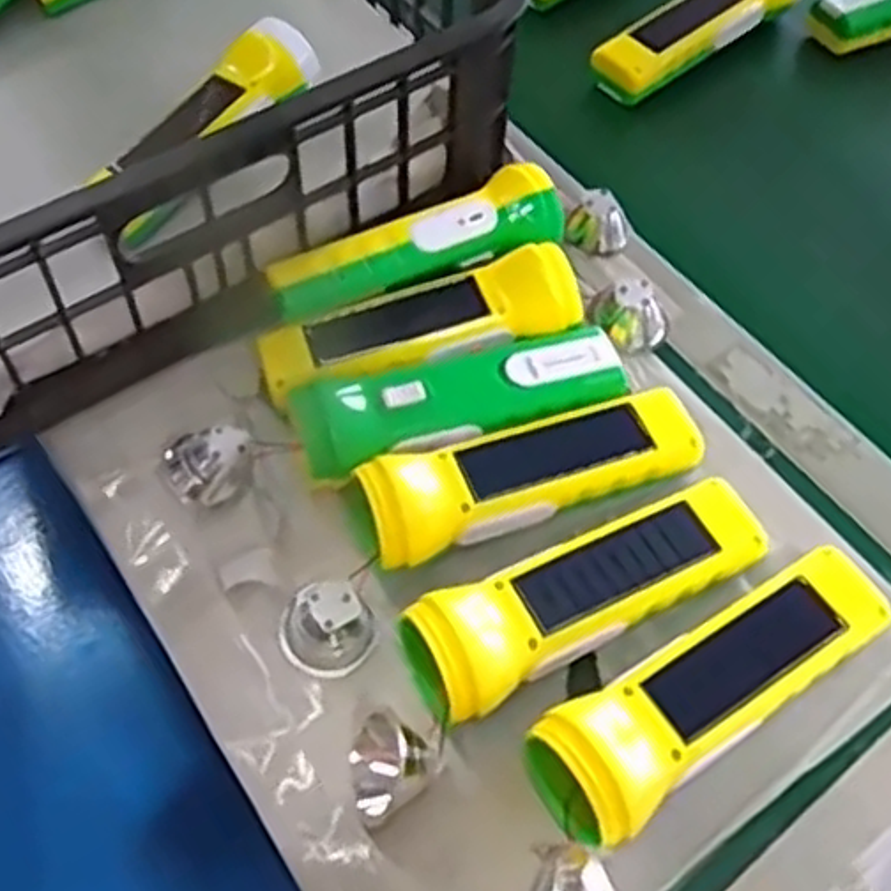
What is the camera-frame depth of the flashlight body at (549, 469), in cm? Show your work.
Opposite edges: (367, 525), (689, 415)
Actual span across the line of sight ≈ 16.0 cm
Apparent span = √((689 − 367)² + (525 − 415)²) = 340 px
Focal length ≈ 1080 px
Depth = focal length × actual span / apparent span = 1080 × 16.0 / 340 = 50.8 cm
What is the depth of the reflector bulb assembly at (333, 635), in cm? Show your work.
Opposite edges: (328, 579), (328, 679)
Actual span across the line of sight ≈ 4.3 cm
Apparent span = 679 − 579 = 100 px
Depth = focal length × actual span / apparent span = 1080 × 4.3 / 100 = 46.4 cm
